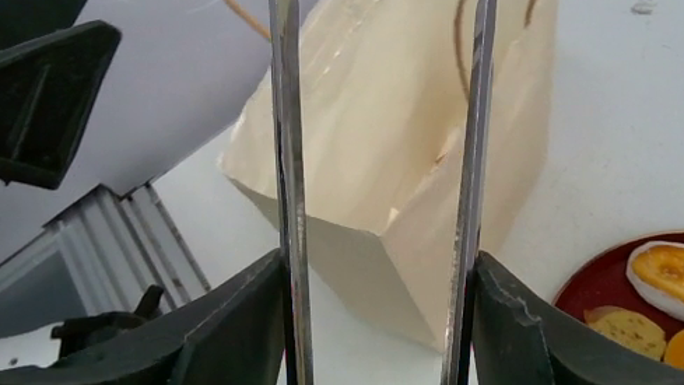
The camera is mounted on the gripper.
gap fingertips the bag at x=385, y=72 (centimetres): 35
